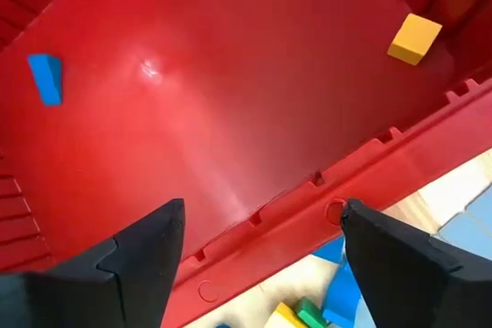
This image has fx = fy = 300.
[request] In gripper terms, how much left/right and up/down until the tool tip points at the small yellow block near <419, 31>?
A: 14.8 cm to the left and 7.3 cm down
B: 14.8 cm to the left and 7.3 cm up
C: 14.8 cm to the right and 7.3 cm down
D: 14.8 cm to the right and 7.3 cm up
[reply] D: 14.8 cm to the right and 7.3 cm up
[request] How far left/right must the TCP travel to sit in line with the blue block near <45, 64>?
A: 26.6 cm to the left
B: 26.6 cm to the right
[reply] A: 26.6 cm to the left
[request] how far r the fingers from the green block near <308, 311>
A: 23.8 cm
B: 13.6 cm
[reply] A: 23.8 cm
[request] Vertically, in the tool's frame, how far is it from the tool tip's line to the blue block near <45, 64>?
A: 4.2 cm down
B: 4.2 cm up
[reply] B: 4.2 cm up
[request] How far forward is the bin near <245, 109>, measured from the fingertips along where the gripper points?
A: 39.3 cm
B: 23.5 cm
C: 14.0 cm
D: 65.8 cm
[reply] B: 23.5 cm
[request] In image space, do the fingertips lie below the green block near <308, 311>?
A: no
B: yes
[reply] A: no
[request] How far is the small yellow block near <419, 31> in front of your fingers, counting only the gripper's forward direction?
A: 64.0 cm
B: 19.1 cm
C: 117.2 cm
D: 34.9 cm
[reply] B: 19.1 cm
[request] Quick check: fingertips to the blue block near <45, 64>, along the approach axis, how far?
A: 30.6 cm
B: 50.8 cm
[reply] A: 30.6 cm
